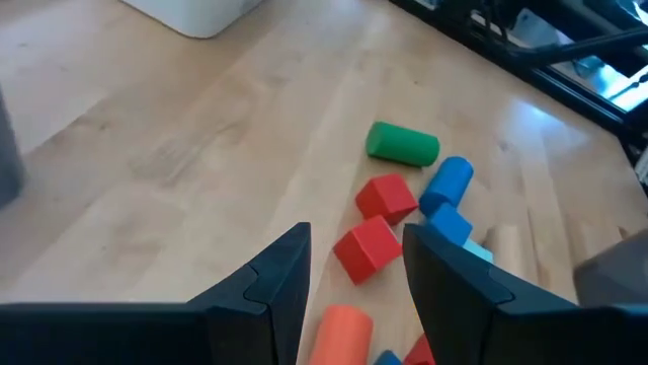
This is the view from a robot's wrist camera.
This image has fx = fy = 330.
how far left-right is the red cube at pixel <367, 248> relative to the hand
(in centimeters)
Right 1.5 centimeters
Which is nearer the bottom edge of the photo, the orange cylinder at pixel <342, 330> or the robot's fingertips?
The orange cylinder at pixel <342, 330>
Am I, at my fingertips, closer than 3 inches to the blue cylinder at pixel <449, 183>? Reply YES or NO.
NO
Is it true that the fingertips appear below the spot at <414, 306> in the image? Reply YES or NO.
NO
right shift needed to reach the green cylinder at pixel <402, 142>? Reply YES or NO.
YES
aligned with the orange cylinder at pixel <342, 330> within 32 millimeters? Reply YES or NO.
NO
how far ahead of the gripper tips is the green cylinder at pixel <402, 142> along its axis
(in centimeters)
18.4 centimeters
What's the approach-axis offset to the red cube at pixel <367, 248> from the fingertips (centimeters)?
8.2 centimeters
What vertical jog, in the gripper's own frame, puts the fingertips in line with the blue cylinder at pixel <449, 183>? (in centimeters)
Down 3.6 centimeters
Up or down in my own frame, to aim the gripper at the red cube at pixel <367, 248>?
Down
